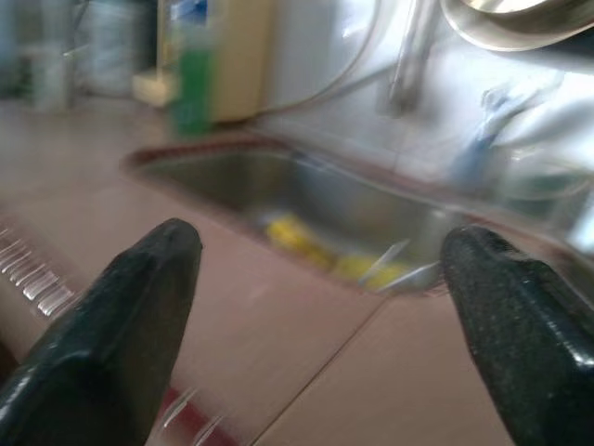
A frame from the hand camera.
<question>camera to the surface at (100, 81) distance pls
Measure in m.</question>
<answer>Approximately 0.829 m.</answer>
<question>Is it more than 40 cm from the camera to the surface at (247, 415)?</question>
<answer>No.</answer>
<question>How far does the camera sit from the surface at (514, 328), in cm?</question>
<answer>Approximately 6.9 cm.</answer>
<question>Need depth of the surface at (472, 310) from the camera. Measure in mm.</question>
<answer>Approximately 83 mm.</answer>
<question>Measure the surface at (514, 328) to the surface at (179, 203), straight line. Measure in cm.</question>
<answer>Approximately 36.3 cm.</answer>
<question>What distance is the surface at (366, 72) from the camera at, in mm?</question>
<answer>Approximately 664 mm.</answer>
